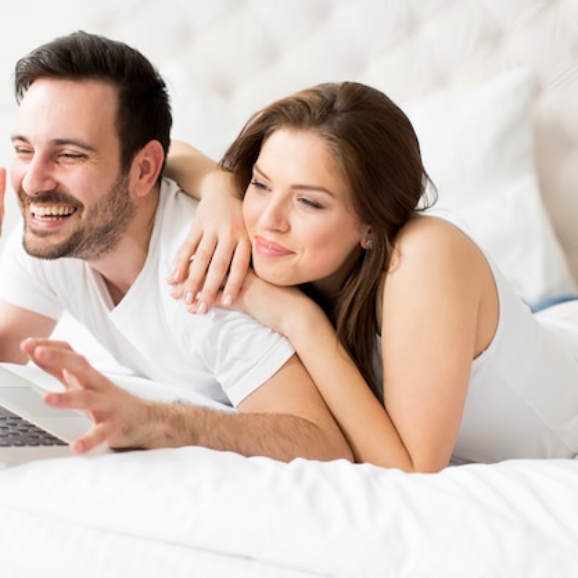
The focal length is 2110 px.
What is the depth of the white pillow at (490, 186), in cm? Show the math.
Endpoints: (465, 86), (530, 304)
True span ~ 31.5 cm
Span in pixels = sqrt((530 - 465)**2 + (304 - 86)**2) = 227 px
Distance from the camera = focal length * true span / span in pixels = 2110 * 31.5 / 227 = 292.8 cm
